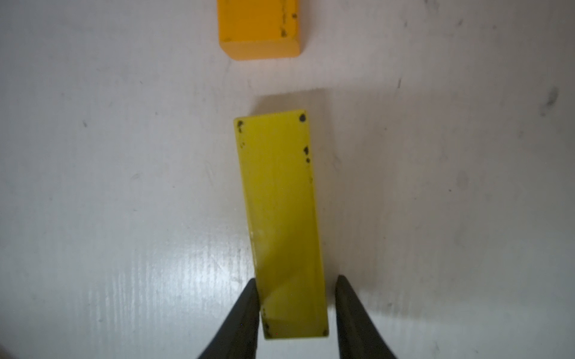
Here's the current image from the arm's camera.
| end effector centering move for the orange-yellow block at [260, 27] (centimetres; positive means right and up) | (-1.1, +10.0) |
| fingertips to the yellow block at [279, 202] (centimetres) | 4.7 |
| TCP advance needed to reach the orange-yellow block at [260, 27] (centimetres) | 2.1 |
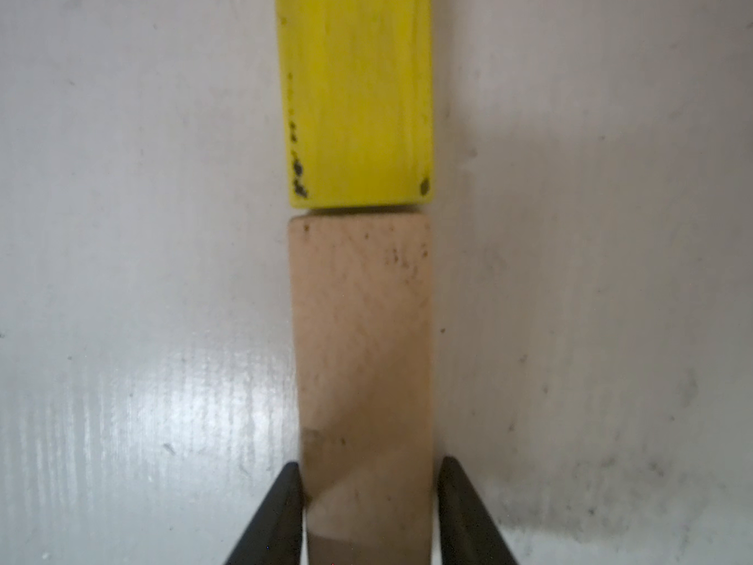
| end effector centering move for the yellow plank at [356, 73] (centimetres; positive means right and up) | (-0.1, +8.8) |
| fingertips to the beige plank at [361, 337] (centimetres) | 4.2 |
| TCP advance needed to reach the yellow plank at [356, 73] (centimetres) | 1.6 |
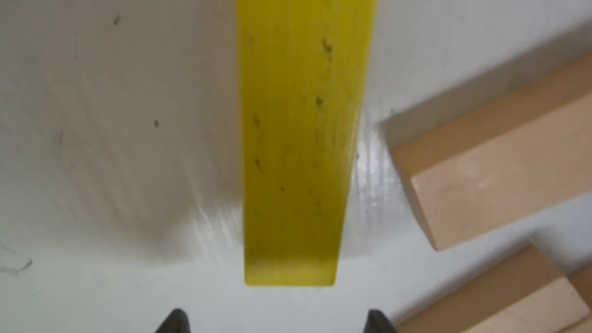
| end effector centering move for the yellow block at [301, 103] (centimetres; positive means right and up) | (+0.6, +6.6) |
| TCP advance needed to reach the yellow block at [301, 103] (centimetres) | 0.5 |
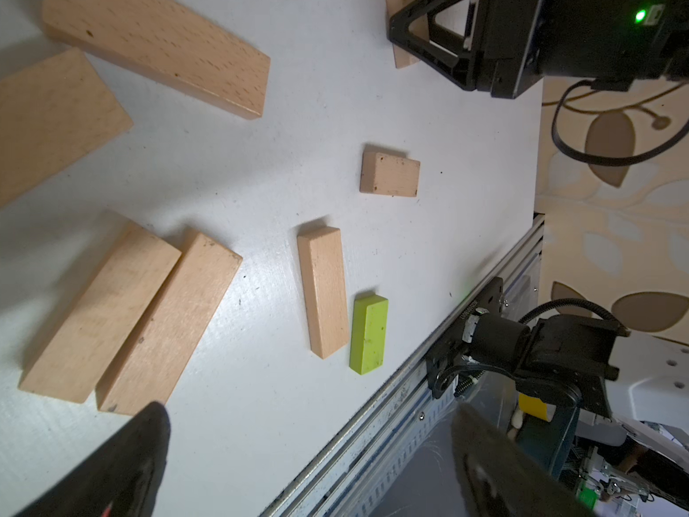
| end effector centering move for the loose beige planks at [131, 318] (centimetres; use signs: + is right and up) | (-8.1, +0.2) |
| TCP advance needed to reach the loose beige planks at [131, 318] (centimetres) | 4.4 |
